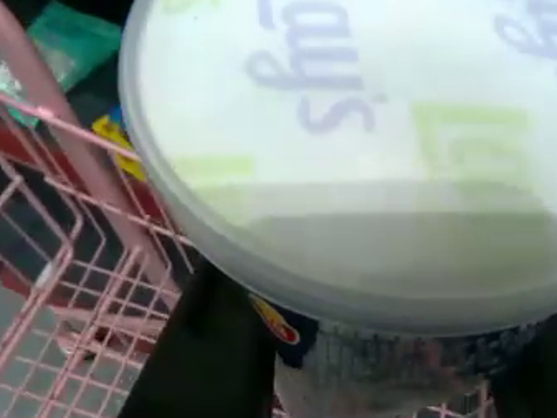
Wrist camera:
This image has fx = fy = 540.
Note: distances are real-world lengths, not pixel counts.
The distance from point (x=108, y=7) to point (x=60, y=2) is three inches.
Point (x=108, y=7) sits thirty-two inches from the camera.
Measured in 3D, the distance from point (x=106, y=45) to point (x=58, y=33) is three inches.
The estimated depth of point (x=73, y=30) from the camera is thirty-one inches.
